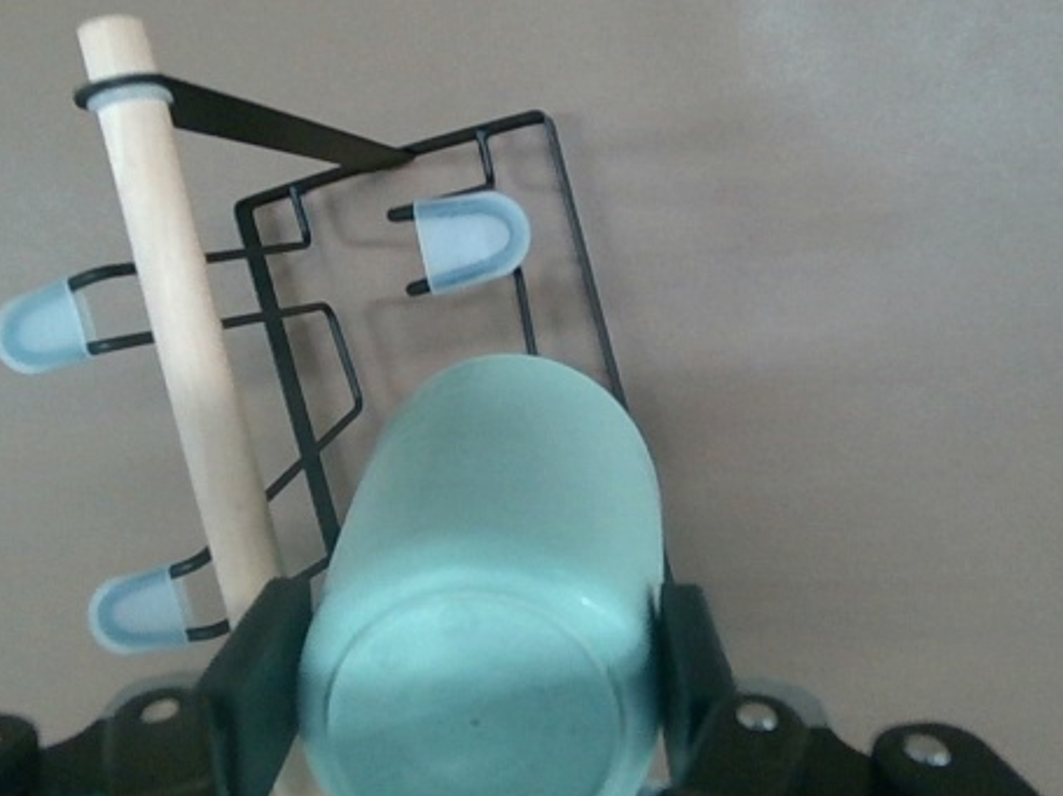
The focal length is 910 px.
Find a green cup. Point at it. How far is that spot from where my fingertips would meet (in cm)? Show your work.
Where the fingertips would meet: pixel (490, 626), depth ≈ 16.4 cm
Green cup: pixel (482, 638), depth ≈ 13.1 cm
Forward = object depth - fingertip depth = 13.1 - 16.4 = -3.3 cm
Right of the fingertips ≈ 0.1 cm
Down from the fingertips ≈ -1.0 cm
Total distance = sqrt(forward^2 + right^2 + down^2) = sqrt((-3.3)^2 + 0.1^2 + (-1.0)^2) = 3.4 cm
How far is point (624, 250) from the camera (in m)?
0.342
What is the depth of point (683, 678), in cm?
12.4
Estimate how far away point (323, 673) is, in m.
0.133
